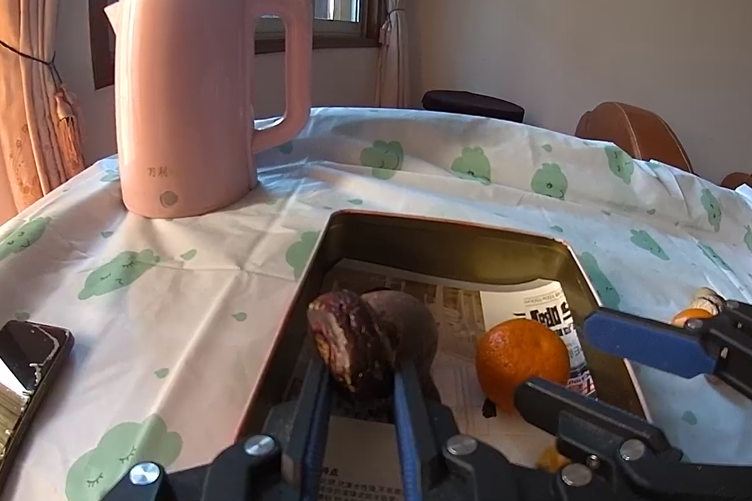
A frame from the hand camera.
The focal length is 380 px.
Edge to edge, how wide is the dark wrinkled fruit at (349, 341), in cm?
About 2.0cm

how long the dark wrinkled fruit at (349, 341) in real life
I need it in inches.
About 1.4in

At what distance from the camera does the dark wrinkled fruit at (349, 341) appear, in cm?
About 11.2cm

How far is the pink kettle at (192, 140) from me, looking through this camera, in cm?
About 28.0cm

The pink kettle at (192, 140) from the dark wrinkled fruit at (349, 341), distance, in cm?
About 25.5cm

